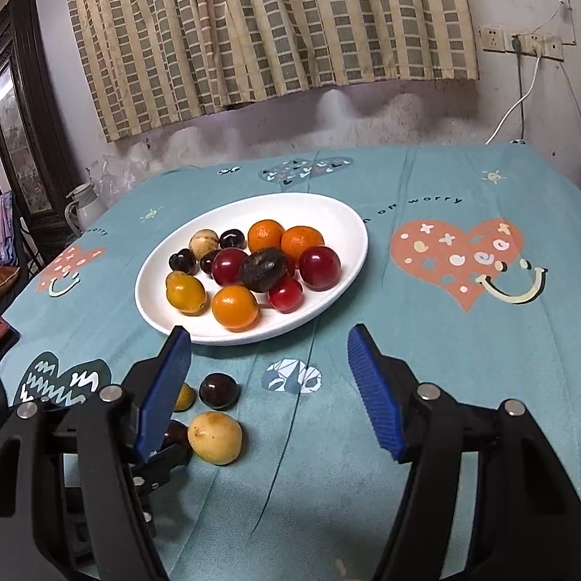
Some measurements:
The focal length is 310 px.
Comparing how far the large dark wrinkled fruit at column 263, row 269 and the white plate at column 342, row 228 are from the camera, the farther is the white plate.
The large dark wrinkled fruit at column 263, row 269 measures 4.3 cm across.
Straight-line distance, the large dark wrinkled fruit at column 263, row 269 to the white plate at column 342, row 228: 12.7 cm.
